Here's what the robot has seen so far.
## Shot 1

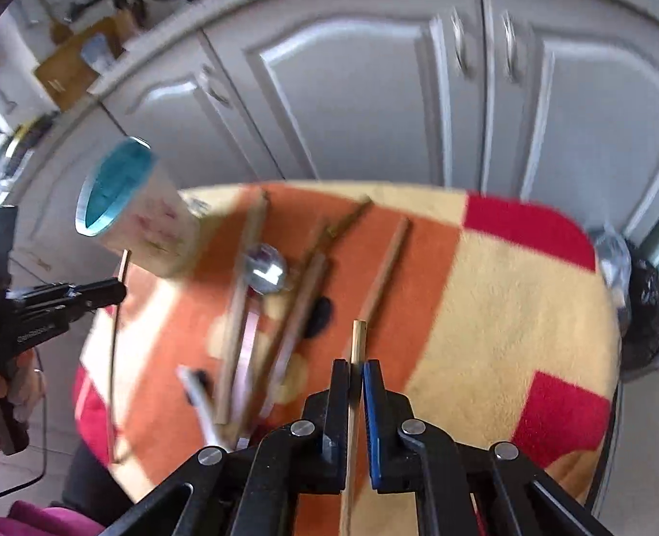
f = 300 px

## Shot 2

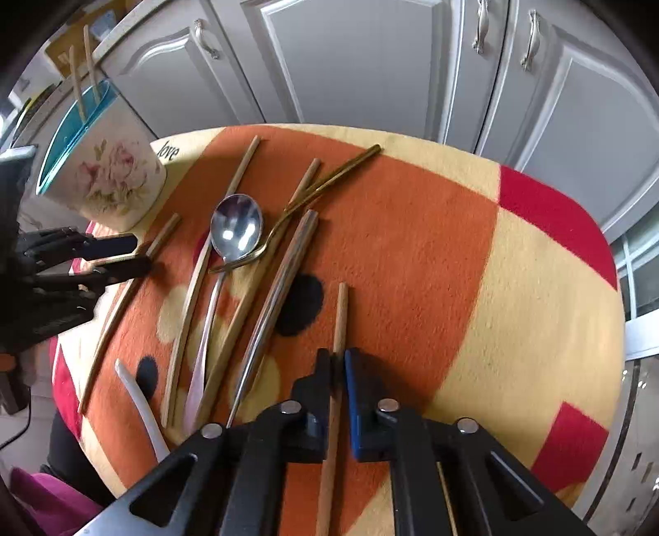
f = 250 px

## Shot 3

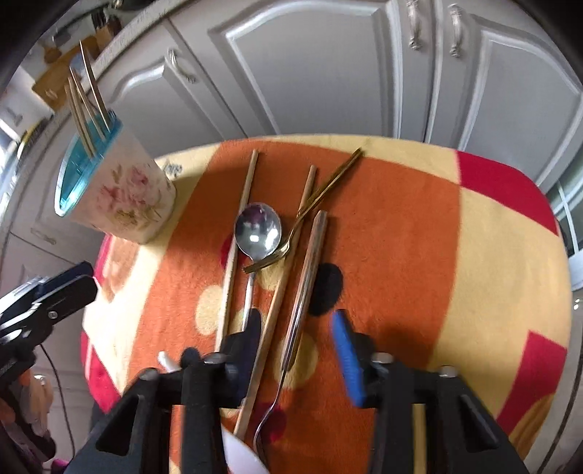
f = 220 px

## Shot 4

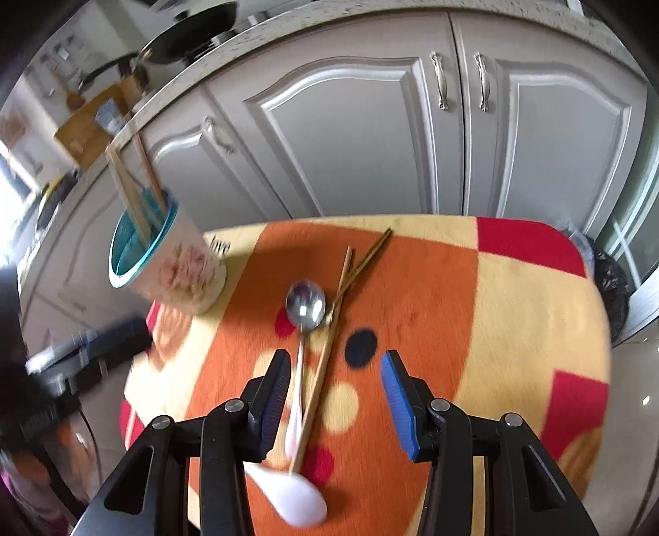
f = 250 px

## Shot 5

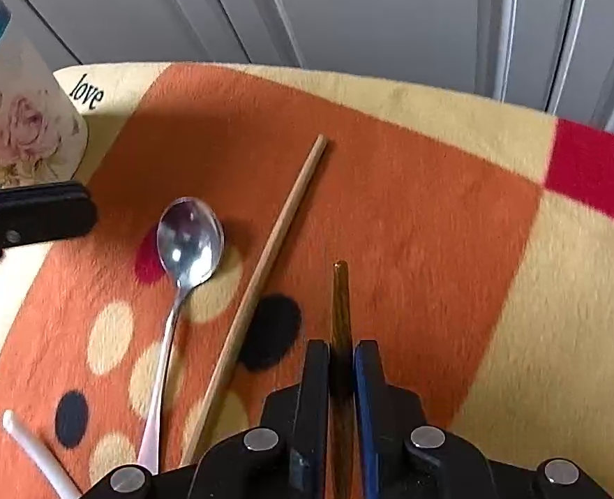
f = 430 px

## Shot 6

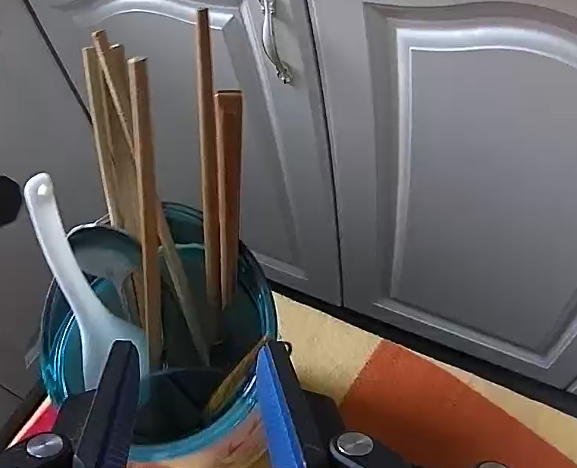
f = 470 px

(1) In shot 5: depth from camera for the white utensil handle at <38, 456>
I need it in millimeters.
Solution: About 192 millimetres
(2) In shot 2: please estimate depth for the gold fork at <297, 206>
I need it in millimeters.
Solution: About 149 millimetres
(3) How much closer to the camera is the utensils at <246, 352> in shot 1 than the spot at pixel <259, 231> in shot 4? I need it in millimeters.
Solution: 93 millimetres
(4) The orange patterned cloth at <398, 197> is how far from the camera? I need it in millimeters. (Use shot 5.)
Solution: About 197 millimetres
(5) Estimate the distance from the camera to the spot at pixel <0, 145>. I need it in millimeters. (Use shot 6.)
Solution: About 610 millimetres
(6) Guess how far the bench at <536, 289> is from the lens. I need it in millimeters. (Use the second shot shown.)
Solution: About 116 millimetres
